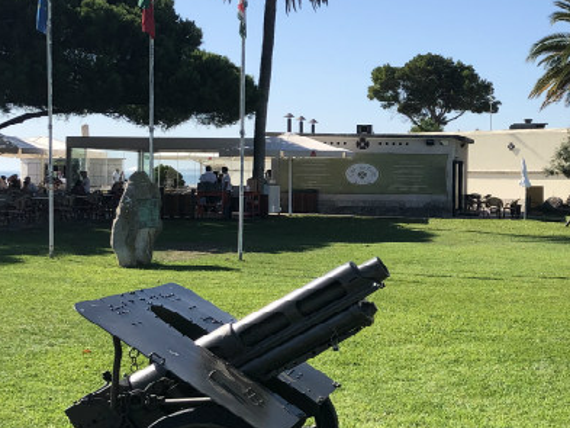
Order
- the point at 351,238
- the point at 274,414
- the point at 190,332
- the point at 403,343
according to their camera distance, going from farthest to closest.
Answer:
the point at 351,238 > the point at 403,343 > the point at 190,332 > the point at 274,414

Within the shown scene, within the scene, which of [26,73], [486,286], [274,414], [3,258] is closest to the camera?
[274,414]

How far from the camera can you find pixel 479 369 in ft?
25.4

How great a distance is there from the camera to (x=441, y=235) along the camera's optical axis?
83.9 ft

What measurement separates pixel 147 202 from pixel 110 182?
32.8 meters

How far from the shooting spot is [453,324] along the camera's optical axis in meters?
10.0

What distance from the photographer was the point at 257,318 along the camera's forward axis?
157 inches

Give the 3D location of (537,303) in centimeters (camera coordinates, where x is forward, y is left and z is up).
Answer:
(1171, -326, -117)

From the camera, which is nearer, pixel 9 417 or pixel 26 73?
pixel 9 417

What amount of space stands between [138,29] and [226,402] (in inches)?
1118

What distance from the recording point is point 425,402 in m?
6.61

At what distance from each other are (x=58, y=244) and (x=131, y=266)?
4858 millimetres

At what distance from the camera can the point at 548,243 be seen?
77.3 ft

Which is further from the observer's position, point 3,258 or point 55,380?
point 3,258

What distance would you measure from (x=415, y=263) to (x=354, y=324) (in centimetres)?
1343

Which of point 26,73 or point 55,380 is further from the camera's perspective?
point 26,73

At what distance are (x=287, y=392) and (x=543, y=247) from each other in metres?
18.6

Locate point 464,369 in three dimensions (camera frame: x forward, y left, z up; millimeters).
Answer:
(7744, -1525, -1316)

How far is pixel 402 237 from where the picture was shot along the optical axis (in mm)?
24650

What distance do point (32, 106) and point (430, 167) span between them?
1510 centimetres

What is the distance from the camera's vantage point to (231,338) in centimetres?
397

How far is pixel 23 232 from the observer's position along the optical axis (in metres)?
23.9

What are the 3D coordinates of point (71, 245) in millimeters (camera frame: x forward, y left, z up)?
(20437, 4416, -673)
